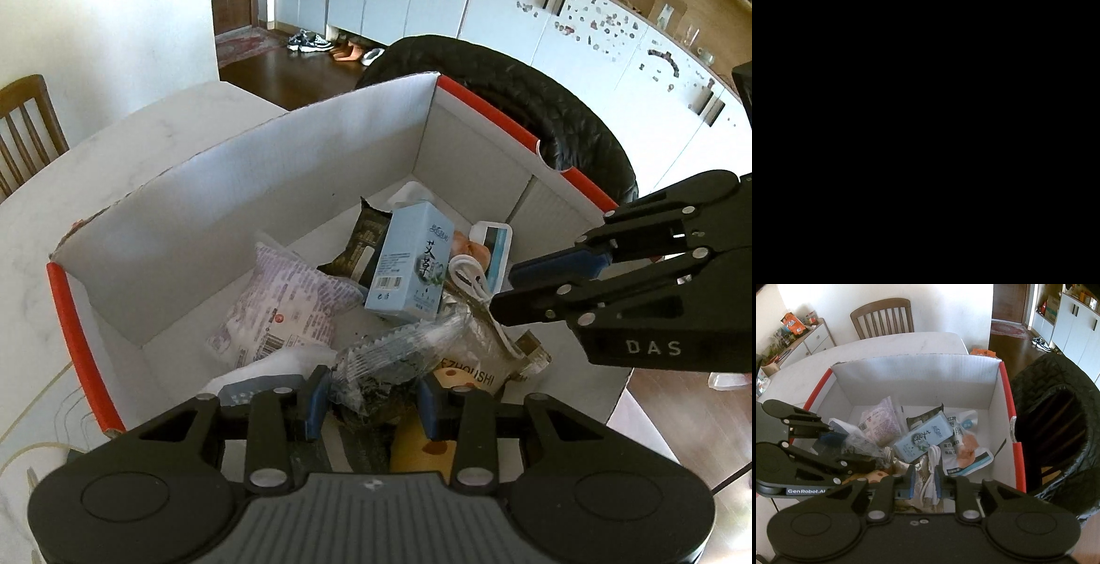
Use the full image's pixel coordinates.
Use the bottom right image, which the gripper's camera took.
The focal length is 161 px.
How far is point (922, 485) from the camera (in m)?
0.185
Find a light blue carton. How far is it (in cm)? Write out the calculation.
Position in the image: (921, 441)
Endpoints: (898, 456), (948, 421)
Apparent span = sqrt((948 - 898)**2 + (456 - 421)**2) = 61 px
Physical span ~ 7.6 cm
Distance = focal length * physical span / apparent span = 161 * 7.6 / 61 = 20.1 cm
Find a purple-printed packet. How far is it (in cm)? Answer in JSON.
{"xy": [882, 421], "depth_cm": 22.5}
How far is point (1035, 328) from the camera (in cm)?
174.4
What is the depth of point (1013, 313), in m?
1.884
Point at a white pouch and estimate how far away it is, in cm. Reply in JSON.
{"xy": [967, 454], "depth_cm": 22.0}
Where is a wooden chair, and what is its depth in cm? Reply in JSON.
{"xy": [881, 306], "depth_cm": 82.6}
